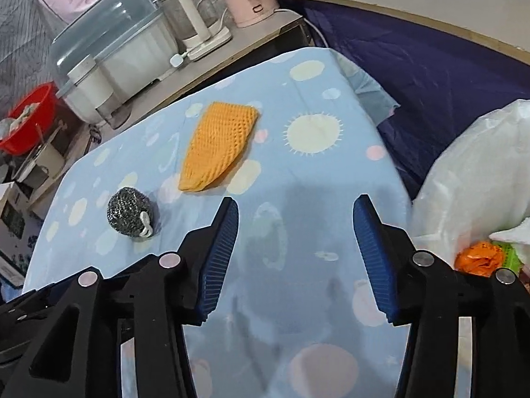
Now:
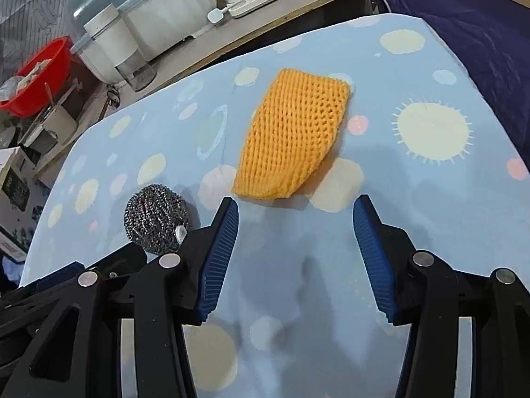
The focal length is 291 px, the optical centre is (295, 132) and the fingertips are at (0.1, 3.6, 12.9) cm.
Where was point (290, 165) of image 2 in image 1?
[210, 166]
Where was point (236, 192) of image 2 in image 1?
[180, 188]
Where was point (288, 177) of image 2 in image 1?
[207, 173]
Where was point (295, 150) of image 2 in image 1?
[215, 156]
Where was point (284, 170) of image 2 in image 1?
[206, 169]
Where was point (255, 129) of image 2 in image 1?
[193, 145]
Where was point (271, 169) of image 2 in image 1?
[199, 170]
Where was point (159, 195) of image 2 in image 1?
[130, 193]
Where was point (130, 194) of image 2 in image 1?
[110, 197]
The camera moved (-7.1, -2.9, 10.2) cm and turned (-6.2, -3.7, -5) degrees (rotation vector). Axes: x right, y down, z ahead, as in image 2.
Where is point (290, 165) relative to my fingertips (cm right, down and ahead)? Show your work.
Match in image 1: (210, 166)
Lens distortion: too large to triangulate
Estimated depth ≈ 21.9 cm
Right of the camera = (x − centre x) × depth / focal length = (290 − 295) × 21.9 / 291 = -0.4 cm
Down from the camera = (y − centre y) × depth / focal length = (165 − 132) × 21.9 / 291 = 2.5 cm
Offset = (right, down, depth) − fingertips = (-0.4, 2.5, 21.9) − (0.1, 3.6, 12.9) = (-0.5, -1.1, 9.0) cm
Would the fingertips close on that exact spot? no
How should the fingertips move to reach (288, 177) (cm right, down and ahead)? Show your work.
Match in image 1: (207, 173)
Lens distortion: too large to triangulate
Estimated depth ≈ 20.8 cm
Right of the camera = (x − centre x) × depth / focal length = (288 − 295) × 20.8 / 291 = -0.5 cm
Down from the camera = (y − centre y) × depth / focal length = (177 − 132) × 20.8 / 291 = 3.2 cm
Offset = (right, down, depth) − fingertips = (-0.5, 3.2, 20.8) − (0.1, 3.6, 12.9) = (-0.6, -0.4, 7.9) cm
Would the fingertips close on that exact spot? no
